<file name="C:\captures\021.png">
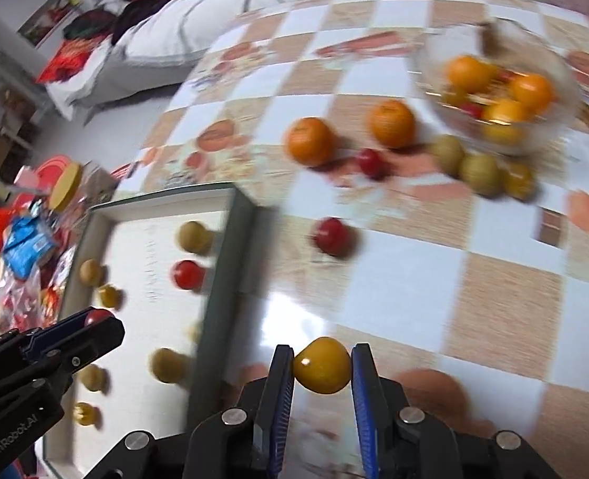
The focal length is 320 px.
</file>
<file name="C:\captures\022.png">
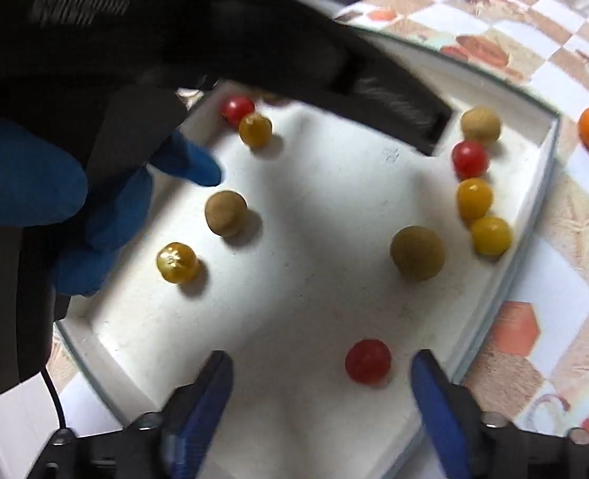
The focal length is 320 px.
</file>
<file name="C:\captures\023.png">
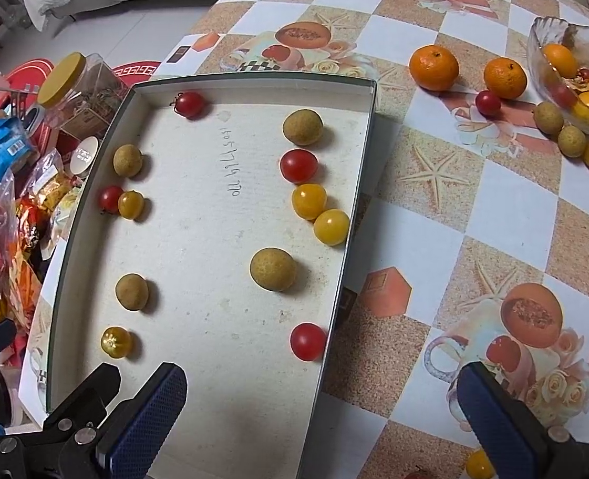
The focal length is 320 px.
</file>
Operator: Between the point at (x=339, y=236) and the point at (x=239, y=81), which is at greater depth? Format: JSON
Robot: {"estimate": "point at (x=239, y=81)"}
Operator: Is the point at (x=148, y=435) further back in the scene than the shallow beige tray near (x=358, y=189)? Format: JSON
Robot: {"estimate": false}
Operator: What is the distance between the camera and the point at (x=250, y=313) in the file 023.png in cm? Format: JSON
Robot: {"estimate_cm": 20.1}
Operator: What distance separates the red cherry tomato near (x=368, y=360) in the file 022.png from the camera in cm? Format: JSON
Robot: {"estimate_cm": 13.4}
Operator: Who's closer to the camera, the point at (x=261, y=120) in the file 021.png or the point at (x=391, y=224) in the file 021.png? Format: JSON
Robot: {"estimate": "point at (x=391, y=224) in the file 021.png"}
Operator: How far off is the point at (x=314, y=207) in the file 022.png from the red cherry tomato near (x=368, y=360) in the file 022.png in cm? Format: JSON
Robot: {"estimate_cm": 9.0}
